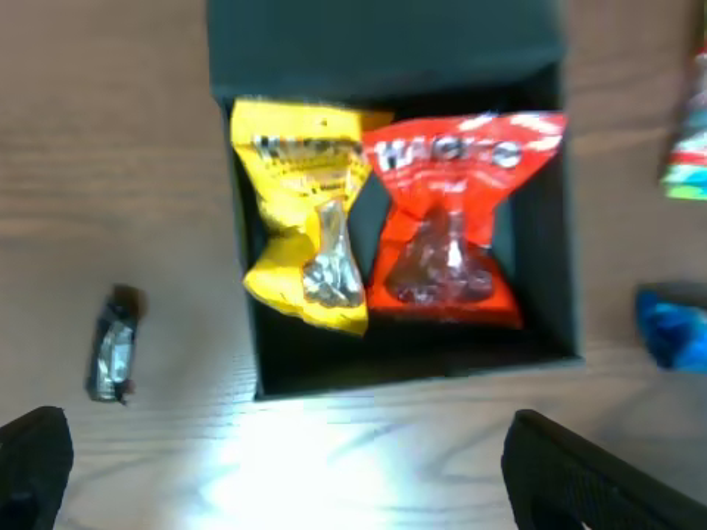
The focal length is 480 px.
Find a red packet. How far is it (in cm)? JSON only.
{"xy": [451, 206], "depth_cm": 29.3}
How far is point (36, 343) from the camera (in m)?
0.364
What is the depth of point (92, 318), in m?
0.362
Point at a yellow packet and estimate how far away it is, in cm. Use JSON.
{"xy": [307, 206], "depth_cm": 28.9}
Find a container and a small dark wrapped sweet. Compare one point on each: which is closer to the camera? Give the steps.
Container: at (382, 43), depth: about 26.9 cm
Small dark wrapped sweet: at (115, 346), depth: about 34.2 cm
Depths: 26.9 < 34.2
Closer: container
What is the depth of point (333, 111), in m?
0.295
